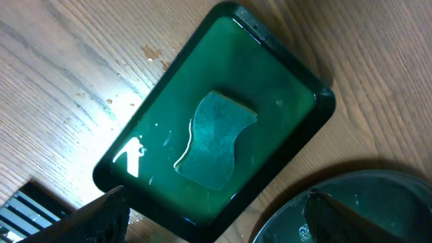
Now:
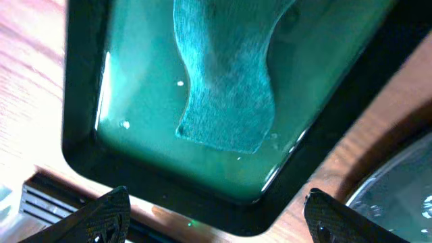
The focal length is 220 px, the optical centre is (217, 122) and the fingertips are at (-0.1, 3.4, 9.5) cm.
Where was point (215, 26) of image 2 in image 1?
[218, 123]
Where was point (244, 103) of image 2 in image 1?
[220, 161]
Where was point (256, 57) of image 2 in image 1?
[231, 140]
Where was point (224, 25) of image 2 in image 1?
[222, 123]
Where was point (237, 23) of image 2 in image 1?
[228, 124]
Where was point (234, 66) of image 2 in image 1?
[221, 142]
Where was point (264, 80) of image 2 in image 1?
[232, 151]
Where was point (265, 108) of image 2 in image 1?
[230, 165]
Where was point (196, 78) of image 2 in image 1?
[198, 143]
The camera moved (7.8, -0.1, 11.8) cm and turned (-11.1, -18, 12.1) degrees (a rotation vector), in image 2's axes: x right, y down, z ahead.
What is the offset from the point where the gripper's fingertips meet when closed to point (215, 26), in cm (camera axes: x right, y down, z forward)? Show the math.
In image 1: (218, 123)
Lens distortion: small
Without the rotation = (218, 123) rotated by (11.1, 18, -12.1) degrees = (285, 71)
Parallax in x = 285 - 215 = 70 px
Pixels from centre = 285 - 217 = 68 px
Depth = (focal length * move right - pixels from centre * move ahead) / parallax = (220 * 7.8 - 68 * 11.8) / 70 = (1716 - 802.4) / 70 = 913.6 / 70 = 13.1 cm
Right of the camera = (x - centre x) * depth / focal length = (215 - 217) * 13.1 / 220 = -0.1 cm
Down from the camera = (y - centre y) * depth / focal length = (26 - 122) * 13.1 / 220 = -5.7 cm
Offset = (right, down, depth) - fingertips = (-0.1, -5.7, 13.1) - (-0.1, 3.4, 9.5) = (0.0, -9.1, 3.6) cm
Between the fingers? no
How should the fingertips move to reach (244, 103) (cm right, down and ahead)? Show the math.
In image 1: (220, 161)
Lens distortion: small
Without the rotation = (220, 161) rotated by (11.1, 18, -12.1) degrees = (295, 110)
Parallax in x = 295 - 244 = 51 px
Pixels from centre = 295 - 217 = 78 px
Depth = (focal length * move right - pixels from centre * move ahead) / parallax = (220 * 7.8 - 78 * 11.8) / 51 = (1716 - 920.4) / 51 = 795.6 / 51 = 15.6 cm
Right of the camera = (x - centre x) * depth / focal length = (244 - 217) * 15.6 / 220 = 1.9 cm
Down from the camera = (y - centre y) * depth / focal length = (103 - 122) * 15.6 / 220 = -1.3 cm
Offset = (right, down, depth) - fingertips = (1.9, -1.3, 15.6) - (-0.1, 3.4, 9.5) = (2.0, -4.7, 6.1) cm
Between the fingers? no
